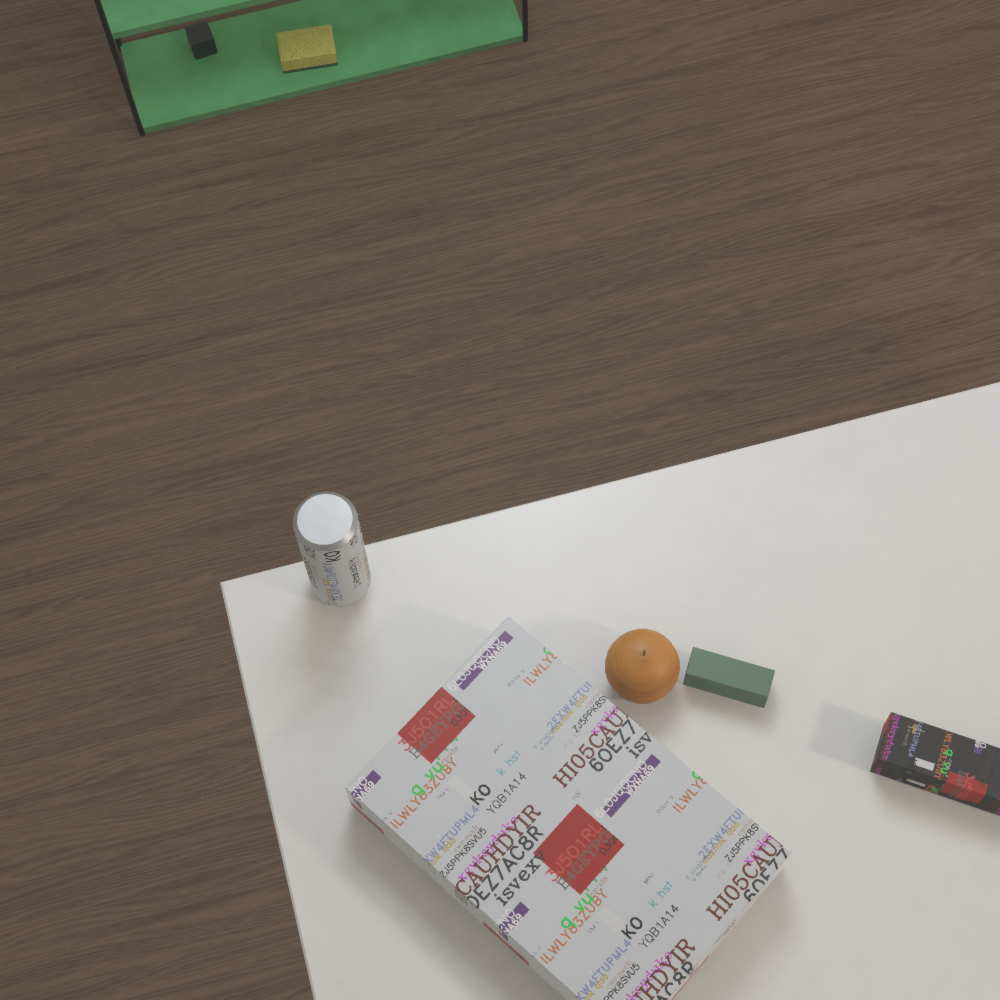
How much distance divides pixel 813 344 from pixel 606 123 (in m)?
0.49

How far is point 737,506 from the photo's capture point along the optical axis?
5.437ft

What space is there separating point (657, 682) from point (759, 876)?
0.18m

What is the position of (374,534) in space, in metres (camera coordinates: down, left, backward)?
(0.048, 0.175, -2.596)

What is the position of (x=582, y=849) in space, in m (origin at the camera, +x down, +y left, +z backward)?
(0.277, -0.065, -1.480)

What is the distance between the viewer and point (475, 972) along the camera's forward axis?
149.6cm

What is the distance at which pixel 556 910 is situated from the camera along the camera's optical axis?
146.1 centimetres

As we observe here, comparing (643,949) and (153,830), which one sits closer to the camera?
(643,949)

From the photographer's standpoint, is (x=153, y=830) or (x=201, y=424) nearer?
(x=153, y=830)

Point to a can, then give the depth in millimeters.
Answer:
[332,548], 1507 millimeters

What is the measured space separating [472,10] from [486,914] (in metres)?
1.84

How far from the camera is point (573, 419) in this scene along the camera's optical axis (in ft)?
8.73

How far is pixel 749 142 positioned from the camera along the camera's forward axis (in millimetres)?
2847

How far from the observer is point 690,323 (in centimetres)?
272.1

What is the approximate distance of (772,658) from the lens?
1.60 metres

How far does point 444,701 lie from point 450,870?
140 mm

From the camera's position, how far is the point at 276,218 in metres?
2.81

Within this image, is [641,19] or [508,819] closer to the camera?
[508,819]
